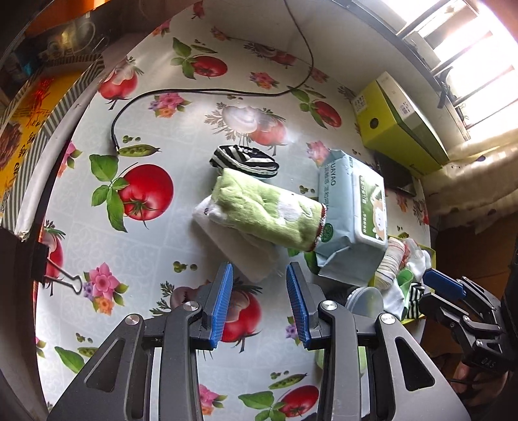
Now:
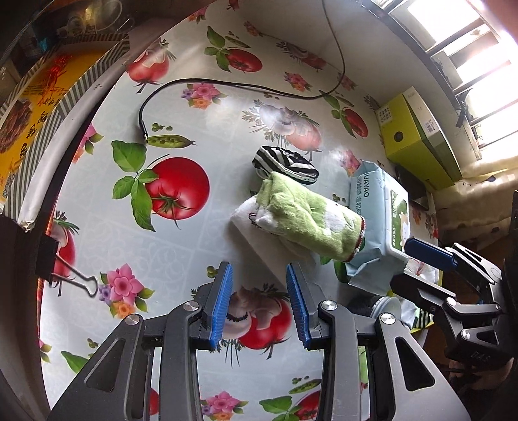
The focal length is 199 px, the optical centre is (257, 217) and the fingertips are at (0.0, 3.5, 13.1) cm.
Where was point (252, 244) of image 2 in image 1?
[214, 239]
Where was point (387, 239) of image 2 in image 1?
[356, 226]
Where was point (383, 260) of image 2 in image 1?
[355, 249]
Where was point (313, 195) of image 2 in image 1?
[266, 186]
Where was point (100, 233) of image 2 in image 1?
[82, 237]
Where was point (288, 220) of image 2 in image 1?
[236, 211]
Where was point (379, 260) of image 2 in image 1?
[350, 249]
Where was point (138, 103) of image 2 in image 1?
[110, 119]
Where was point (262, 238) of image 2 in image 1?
[221, 232]
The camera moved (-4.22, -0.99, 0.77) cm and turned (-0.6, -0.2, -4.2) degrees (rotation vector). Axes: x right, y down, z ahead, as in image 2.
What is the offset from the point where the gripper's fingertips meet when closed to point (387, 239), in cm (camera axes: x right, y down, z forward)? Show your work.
Match in image 1: (356, 226)
Lens distortion: too large to triangulate
Depth by eye ≈ 20.0 cm
Right of the camera ≈ 15.4 cm
Down from the camera ≈ 2.7 cm
From the fingertips = (right, down, depth) - fingertips = (15.4, 2.7, 20.0) - (0.0, 3.5, 13.1) = (15.4, -0.8, 6.9) cm
Between the fingers? no
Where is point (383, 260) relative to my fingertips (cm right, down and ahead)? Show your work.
Match in image 1: (355, 249)
Lens distortion: too large to triangulate
Depth by eye ≈ 20.5 cm
Right of the camera ≈ 15.5 cm
Down from the camera ≈ 5.3 cm
From the fingertips = (right, down, depth) - fingertips = (15.5, 5.3, 20.5) - (0.0, 3.5, 13.1) = (15.5, 1.8, 7.4) cm
Between the fingers? no
